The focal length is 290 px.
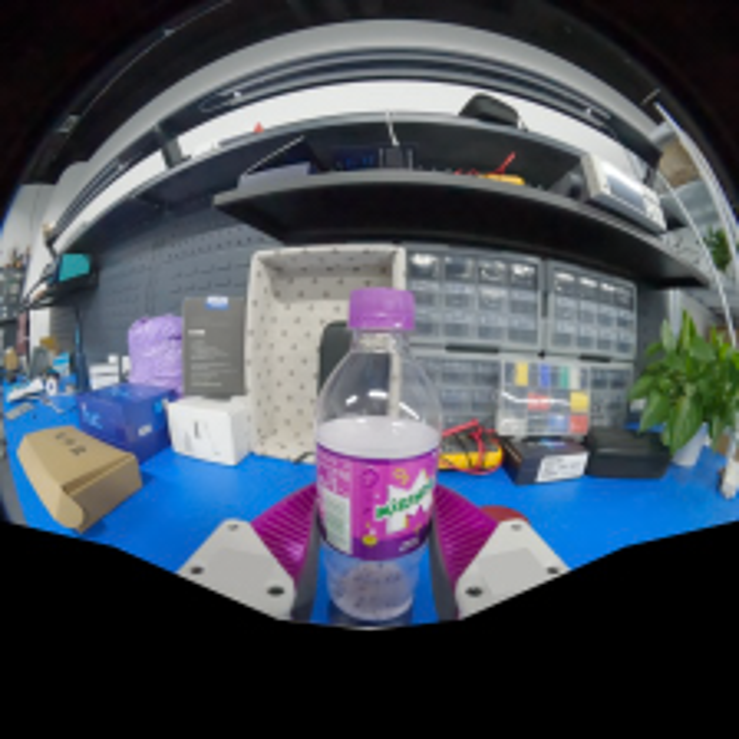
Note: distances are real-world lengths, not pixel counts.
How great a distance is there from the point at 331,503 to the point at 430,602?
0.174 m

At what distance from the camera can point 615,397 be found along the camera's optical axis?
0.459m

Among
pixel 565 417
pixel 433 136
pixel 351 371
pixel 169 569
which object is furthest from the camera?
pixel 433 136

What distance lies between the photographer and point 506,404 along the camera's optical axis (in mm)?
441

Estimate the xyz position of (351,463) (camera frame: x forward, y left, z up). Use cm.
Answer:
(10.3, 0.7, -3.5)

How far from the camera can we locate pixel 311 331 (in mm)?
506

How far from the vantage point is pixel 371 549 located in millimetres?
107

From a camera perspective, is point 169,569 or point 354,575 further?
point 169,569

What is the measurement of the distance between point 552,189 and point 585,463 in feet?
1.691

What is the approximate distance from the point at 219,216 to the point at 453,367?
2.566 ft

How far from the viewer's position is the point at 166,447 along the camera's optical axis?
43.1cm

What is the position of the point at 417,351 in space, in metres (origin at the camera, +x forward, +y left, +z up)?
(0.497, -0.081, 0.030)

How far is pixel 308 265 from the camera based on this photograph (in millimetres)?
462

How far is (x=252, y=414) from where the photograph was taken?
1.491 feet

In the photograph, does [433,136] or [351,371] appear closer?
[351,371]

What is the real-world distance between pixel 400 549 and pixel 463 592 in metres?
0.052

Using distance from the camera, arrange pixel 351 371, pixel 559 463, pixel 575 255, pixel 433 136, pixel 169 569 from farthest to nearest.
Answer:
pixel 575 255
pixel 433 136
pixel 559 463
pixel 169 569
pixel 351 371

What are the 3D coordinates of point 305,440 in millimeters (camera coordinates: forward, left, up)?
(512, 120, -132)

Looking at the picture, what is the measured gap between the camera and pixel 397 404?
10.6cm

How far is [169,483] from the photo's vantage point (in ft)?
1.056

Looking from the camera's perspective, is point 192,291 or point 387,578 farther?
point 192,291

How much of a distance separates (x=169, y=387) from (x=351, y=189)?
513 mm

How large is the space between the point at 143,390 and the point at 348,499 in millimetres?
526
